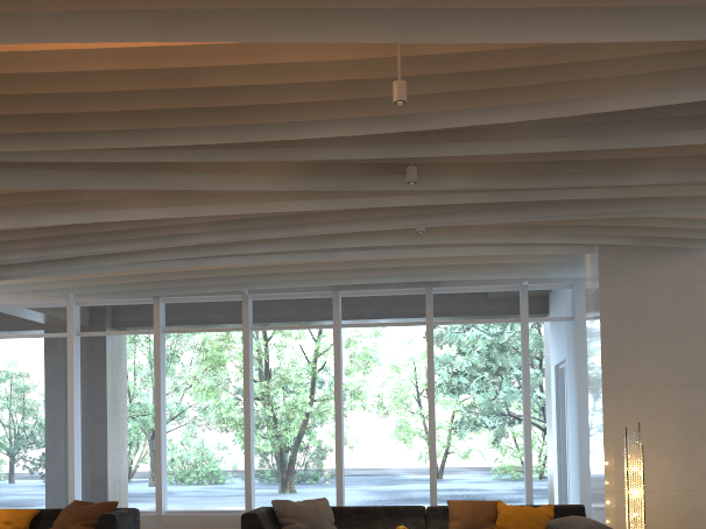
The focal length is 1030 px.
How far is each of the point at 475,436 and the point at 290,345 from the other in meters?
3.09

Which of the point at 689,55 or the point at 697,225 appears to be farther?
the point at 697,225

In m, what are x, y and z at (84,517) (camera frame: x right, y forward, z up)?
(-2.93, 10.95, -2.75)

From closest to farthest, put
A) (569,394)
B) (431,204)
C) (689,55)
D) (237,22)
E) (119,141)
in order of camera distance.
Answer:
(237,22) < (689,55) < (119,141) < (431,204) < (569,394)

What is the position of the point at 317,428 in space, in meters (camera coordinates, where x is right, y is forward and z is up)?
(-0.53, 15.38, -2.46)

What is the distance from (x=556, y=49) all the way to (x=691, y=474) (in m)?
7.06

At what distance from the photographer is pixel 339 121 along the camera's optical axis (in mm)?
7550

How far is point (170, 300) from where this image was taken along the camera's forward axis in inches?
624

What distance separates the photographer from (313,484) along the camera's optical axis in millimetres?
15248

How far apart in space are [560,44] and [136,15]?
2798 millimetres

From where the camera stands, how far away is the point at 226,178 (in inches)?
348

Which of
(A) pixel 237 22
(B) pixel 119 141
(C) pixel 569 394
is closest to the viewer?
(A) pixel 237 22

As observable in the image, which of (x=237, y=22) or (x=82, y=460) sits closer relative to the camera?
(x=237, y=22)

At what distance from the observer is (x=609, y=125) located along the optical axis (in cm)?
802

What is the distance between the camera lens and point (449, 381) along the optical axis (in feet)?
50.2

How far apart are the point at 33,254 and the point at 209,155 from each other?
4.74 m

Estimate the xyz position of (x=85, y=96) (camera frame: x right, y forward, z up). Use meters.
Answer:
(-1.88, 7.37, 1.17)

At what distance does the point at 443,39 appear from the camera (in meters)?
5.85

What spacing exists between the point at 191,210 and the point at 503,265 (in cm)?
574

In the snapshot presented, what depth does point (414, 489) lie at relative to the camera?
49.5ft

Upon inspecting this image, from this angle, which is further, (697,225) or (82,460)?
(82,460)

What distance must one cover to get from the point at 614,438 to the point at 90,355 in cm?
807

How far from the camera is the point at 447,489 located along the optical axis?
15051mm
